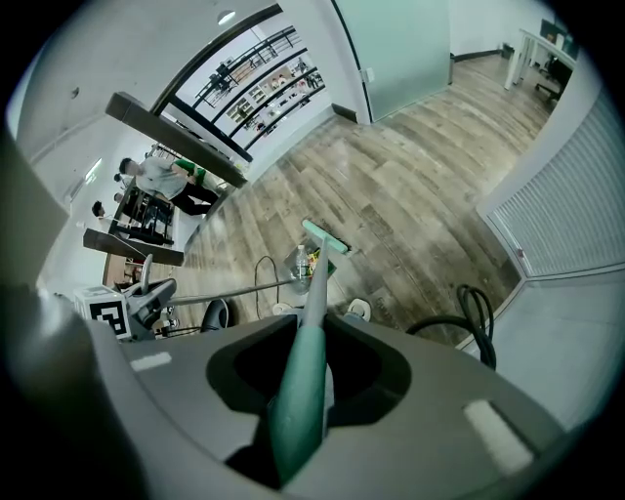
the spot at pixel column 306, row 198 range from camera: 92.7 cm.
the spot at pixel column 418, row 230 depth: 61.4 cm.
measured depth of the spot at pixel column 276, row 173: 111.1 cm.
distance camera to the spot at pixel column 392, row 225: 67.4 cm.
depth reading for the spot at pixel column 246, row 257: 105.4 cm.
